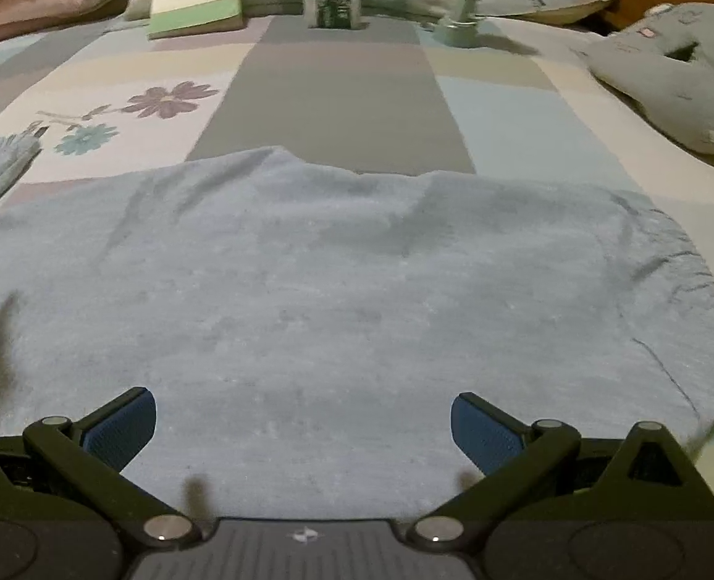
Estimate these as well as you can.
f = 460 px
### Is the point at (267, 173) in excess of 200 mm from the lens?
Yep.

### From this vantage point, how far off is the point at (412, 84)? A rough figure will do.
487 mm.

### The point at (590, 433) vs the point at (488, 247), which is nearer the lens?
The point at (590, 433).

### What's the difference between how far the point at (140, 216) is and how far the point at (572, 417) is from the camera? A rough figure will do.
94 mm.

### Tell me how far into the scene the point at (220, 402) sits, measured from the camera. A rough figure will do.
199 mm.

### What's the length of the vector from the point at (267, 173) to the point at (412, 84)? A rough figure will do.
260 mm.

